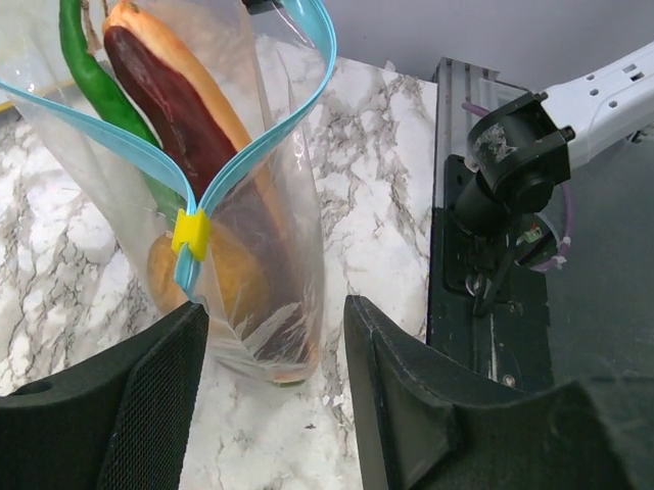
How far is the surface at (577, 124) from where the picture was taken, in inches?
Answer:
15.2 in
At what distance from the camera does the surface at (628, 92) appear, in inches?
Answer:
14.9 in
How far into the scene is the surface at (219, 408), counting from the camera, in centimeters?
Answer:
34.3 cm
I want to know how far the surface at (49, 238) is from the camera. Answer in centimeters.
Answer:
38.9 cm
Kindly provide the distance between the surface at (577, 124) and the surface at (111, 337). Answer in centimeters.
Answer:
42.8 cm
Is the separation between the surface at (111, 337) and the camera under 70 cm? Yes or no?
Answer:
Yes
